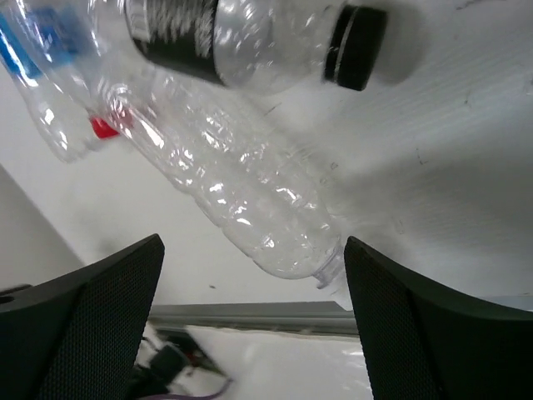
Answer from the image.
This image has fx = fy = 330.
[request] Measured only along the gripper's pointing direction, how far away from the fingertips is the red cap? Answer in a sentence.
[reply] It's 126 mm.
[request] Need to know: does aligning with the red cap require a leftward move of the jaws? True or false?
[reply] True.
